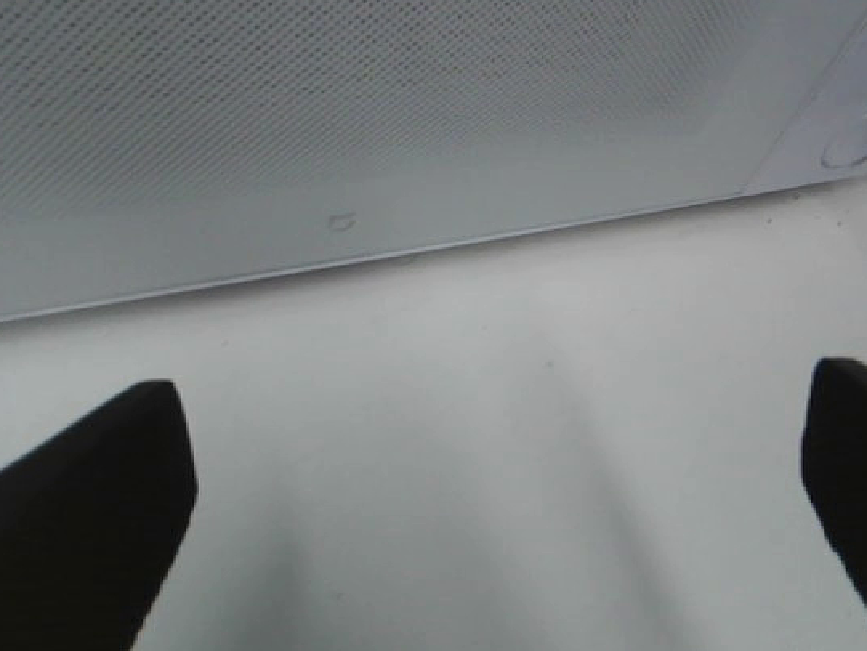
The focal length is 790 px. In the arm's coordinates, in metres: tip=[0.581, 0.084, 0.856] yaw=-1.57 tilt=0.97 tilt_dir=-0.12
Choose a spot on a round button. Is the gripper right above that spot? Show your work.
Round button: pixel (861, 141)
Where the gripper would land: (409, 627)
Offset right in the image ≈ 0.172 m
Offset up in the image ≈ 0.187 m
Image right, in the arm's axes = (cos(yaw), sin(yaw)) = (cos(-1.57), sin(-1.57)) = (0.001, -1.000)
Image up, in the arm's axes = (-sin(yaw), cos(yaw)) = (1.000, 0.001)
Move = offset right × image right + offset up × image up = 0.172 × (0.001, -1.000) + 0.187 × (1.000, 0.001) = (0.187, -0.172) m
Target = tip + move = (0.581, 0.084) + (0.187, -0.172) = (0.768, -0.088) m
Length of the move = √(0.187² + (-0.172)²) = 0.254 m
Lined up (within 0.02 m)? 0.254 ≥ 0.02, so no
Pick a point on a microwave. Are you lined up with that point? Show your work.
Microwave: pixel (244, 97)
Where the gripper would land: (409, 627)
Offset right in the image ≈ -0.058 m
Offset up in the image ≈ 0.104 m
Image right, in the arm's axes = (cos(yaw), sin(yaw)) = (cos(-1.57), sin(-1.57)) = (0.001, -1.000)
Image up, in the arm's axes = (-sin(yaw), cos(yaw)) = (1.000, 0.001)
Move = offset right × image right + offset up × image up = -0.058 × (0.001, -1.000) + 0.104 × (1.000, 0.001) = (0.104, 0.058) m
Target = tip + move = (0.581, 0.084) + (0.104, 0.058) = (0.685, 0.142) m
Length of the move = √(0.104² + 0.058²) = 0.119 m
Lined up (within 0.02 m)? 0.119 ≥ 0.02, so no
